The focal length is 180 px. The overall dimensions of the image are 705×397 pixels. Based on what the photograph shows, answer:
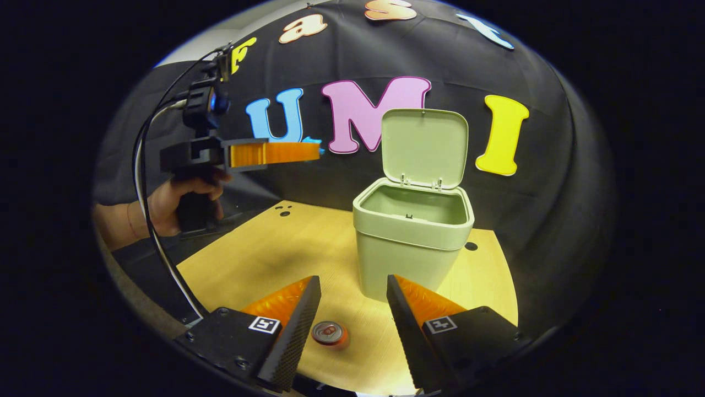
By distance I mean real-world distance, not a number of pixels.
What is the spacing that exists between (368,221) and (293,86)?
0.616 metres

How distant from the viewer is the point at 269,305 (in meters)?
0.089

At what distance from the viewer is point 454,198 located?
356 millimetres

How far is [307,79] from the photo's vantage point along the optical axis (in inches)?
18.40

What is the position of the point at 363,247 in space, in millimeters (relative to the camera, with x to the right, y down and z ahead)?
(17, 86, 297)

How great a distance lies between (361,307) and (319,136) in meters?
0.627

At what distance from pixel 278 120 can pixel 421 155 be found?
1.860 ft

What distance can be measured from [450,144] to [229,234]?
85.8cm

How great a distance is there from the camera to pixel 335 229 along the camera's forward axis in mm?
680

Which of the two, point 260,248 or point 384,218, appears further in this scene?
point 260,248

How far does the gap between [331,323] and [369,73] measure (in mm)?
772

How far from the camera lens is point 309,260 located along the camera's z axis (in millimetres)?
514

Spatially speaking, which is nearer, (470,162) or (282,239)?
(470,162)

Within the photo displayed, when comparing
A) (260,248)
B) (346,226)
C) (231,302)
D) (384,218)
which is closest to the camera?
(384,218)

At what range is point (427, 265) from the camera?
247 mm

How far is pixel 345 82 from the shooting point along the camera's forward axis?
449 mm

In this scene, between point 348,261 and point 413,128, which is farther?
point 348,261

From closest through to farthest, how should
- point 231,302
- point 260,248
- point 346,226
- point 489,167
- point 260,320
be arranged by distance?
point 260,320
point 231,302
point 489,167
point 260,248
point 346,226

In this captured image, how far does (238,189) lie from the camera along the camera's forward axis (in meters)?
0.864

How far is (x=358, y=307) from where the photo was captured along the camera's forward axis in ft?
1.141

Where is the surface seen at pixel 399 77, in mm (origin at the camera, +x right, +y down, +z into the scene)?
(139, -430, 386)

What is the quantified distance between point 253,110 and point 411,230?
804 mm

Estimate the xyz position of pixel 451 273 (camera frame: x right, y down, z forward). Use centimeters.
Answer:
(29.6, 23.6, 43.3)
